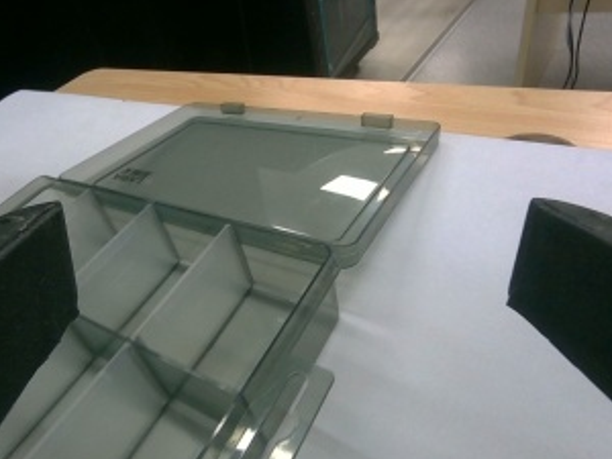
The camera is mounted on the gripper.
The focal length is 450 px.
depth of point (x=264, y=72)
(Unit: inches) I'd estimate 56 in.
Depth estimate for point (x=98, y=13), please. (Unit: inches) It's about 43 in away.
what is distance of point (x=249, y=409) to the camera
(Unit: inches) It's about 5 in away.
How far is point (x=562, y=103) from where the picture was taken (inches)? Around 13 in.
